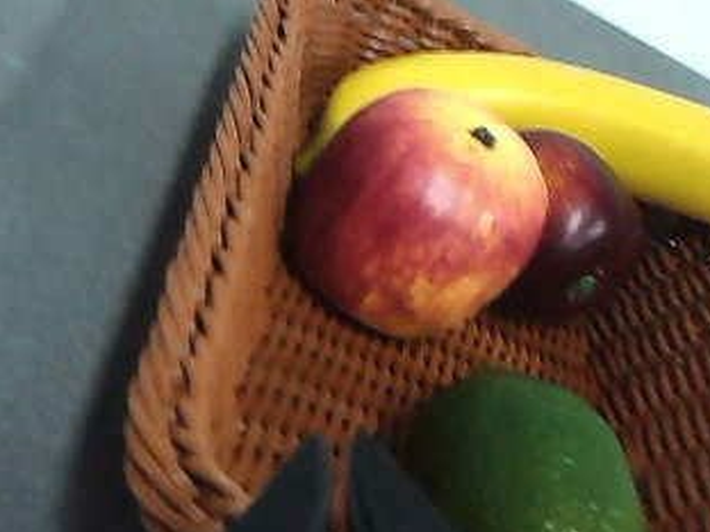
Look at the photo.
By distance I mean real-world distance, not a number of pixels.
The spot at <281, 410> to the spot at <654, 430>, how far?
Answer:
132 mm
How far does the spot at <205, 205> lie from the point of view of this shot?
Answer:
238 mm
What's the depth of the spot at <588, 294> in this frame?
Answer:
361 mm
The spot at <281, 410> further away than the spot at <39, 71>? Write 1 for yes and 0 for no.
Answer:
0
Estimate how far from the lens the spot at <510, 208> is.
Answer:
294 mm
distance the spot at <39, 71> and the spot at <588, 294>
Answer:
204 mm
